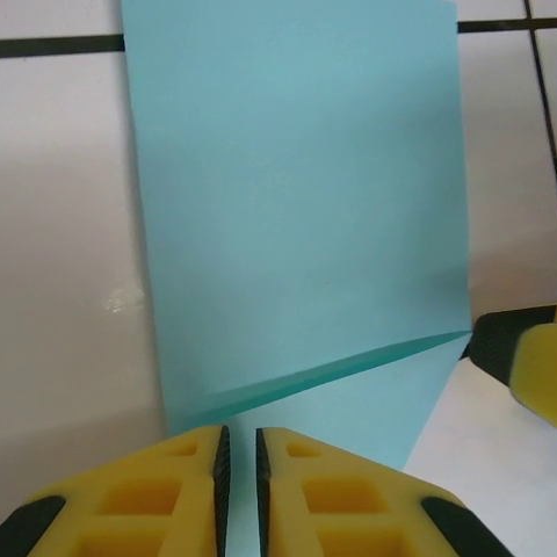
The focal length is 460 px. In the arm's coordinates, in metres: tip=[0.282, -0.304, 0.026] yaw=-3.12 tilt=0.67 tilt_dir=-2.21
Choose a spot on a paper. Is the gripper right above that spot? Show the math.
Paper: pixel (299, 142)
Where the gripper would land: (213, 428)
Offset right in the picture ≈ 0.025 m
Offset up in the picture ≈ 0.072 m
Picture right, in the arm's axes = (cos(yaw), sin(yaw)) = (cos(-3.12), sin(-3.12)) = (-1.000, -0.022)
Picture up, in the arm's axes = (-sin(yaw), cos(yaw)) = (0.022, -1.000)
Move = offset right * picture right + offset up * picture up = 0.025 * (-1.000, -0.022) + 0.072 * (0.022, -1.000) = (-0.023, -0.073) m
Target = tip + move = (0.282, -0.304) + (-0.023, -0.073) = (0.259, -0.377) m
Distance to move = sqrt((-0.023)^2 + (-0.073)^2) = 0.077 m
Lined up (within 0.02 m)? 0.077 >= 0.02, so no
